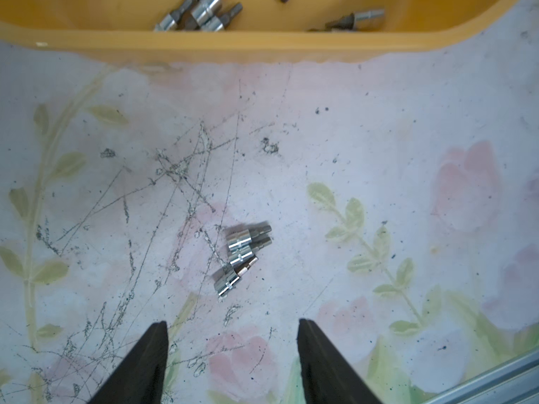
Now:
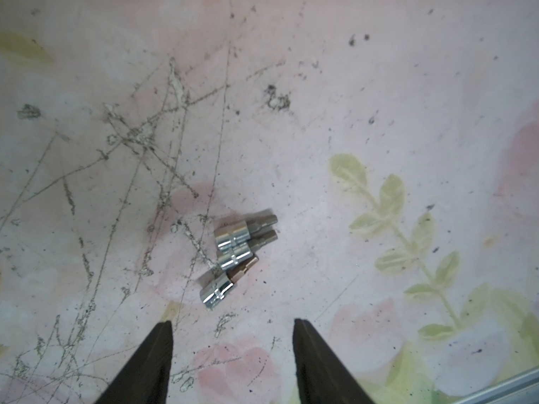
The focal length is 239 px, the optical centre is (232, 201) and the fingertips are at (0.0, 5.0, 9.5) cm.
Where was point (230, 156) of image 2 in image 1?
[238, 183]
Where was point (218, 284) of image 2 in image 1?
[228, 279]
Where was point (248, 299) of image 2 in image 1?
[250, 293]
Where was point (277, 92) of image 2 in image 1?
[270, 142]
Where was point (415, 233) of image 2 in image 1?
[375, 242]
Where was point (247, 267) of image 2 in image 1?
[249, 266]
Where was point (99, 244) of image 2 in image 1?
[143, 246]
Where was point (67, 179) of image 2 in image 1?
[126, 197]
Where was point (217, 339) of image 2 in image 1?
[226, 328]
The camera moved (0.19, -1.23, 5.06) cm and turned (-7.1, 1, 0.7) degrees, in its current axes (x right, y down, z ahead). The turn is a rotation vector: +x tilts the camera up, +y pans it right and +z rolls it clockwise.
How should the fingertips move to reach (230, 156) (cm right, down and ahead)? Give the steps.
Same point in image 1: (238, 183)
Lens distortion: small
Without the rotation = (238, 183) rotated by (7.1, -1, -0.7) degrees = (233, 153)
Shift in x = 233 - 230 = 3 px, too small to triangulate
Depth ≈ 11.7 cm
Right of the camera ≈ -0.1 cm
Down from the camera ≈ -2.0 cm
From the fingertips = (right, down, depth) - fingertips = (-0.1, -2.0, 11.7) - (0.0, 5.0, 9.5) = (-0.1, -7.0, 2.2) cm
Between the fingers? no
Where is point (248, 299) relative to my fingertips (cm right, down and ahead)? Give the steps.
Same point in image 1: (250, 293)
Lens distortion: small
Without the rotation = (250, 293) rotated by (7.1, -1, -0.7) degrees = (246, 260)
Shift in y = 260 - 299 = -39 px
Pixels from centre = 260 - 201 = 59 px
Depth = (focal length · move down - pixels from centre · move ahead) / shift = (239 · (-1.23) - 59 · 5.06) / (-39) = (-293.97 - 298.54) / (-39) = -592.51 / (-39) = 15.2 cm
Right of the camera ≈ 1.0 cm
Down from the camera ≈ 5.8 cm
From the fingertips = (right, down, depth) - fingertips = (1.0, 5.8, 15.2) - (0.0, 5.0, 9.5) = (1.0, 0.8, 5.7) cm
Between the fingers? no
